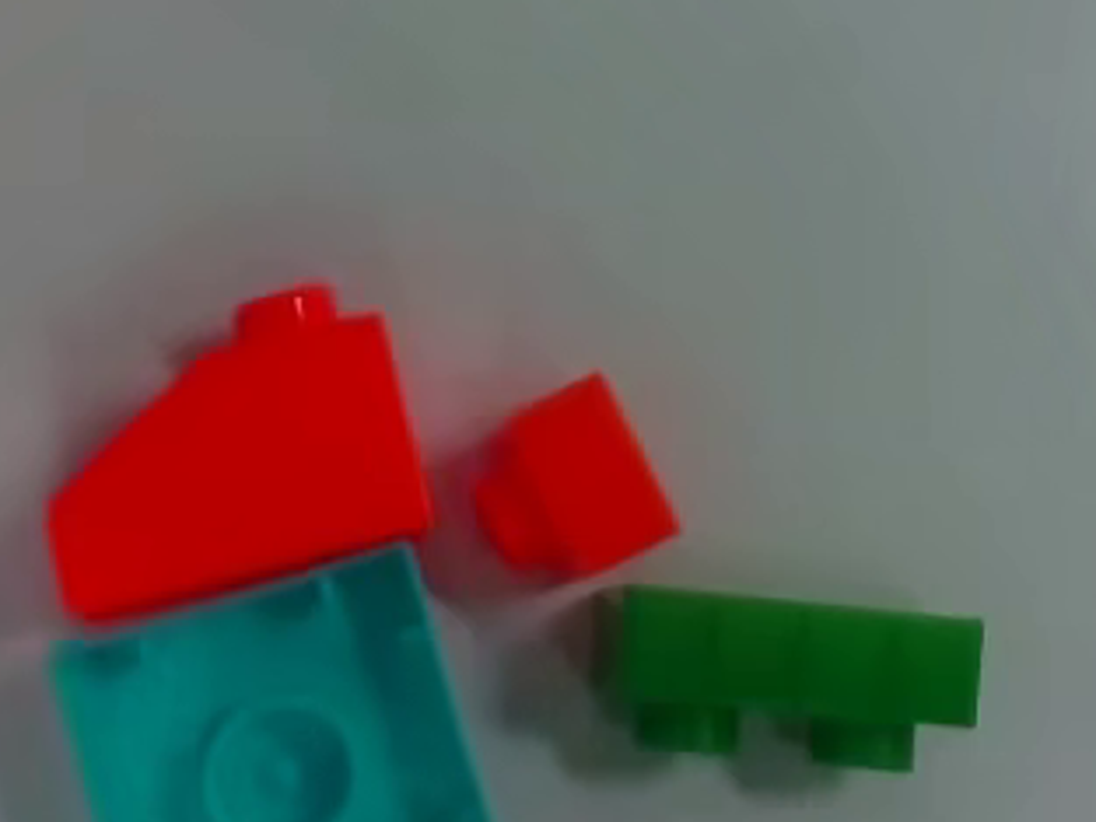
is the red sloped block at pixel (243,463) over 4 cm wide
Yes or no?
no
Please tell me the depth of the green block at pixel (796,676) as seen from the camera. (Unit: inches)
7.2 in
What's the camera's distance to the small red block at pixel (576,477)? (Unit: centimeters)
18.4 cm
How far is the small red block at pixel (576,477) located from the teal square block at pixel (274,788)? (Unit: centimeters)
3.7 cm
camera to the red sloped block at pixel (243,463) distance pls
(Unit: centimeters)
18.1 cm
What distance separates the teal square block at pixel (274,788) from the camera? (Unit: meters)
0.182 m
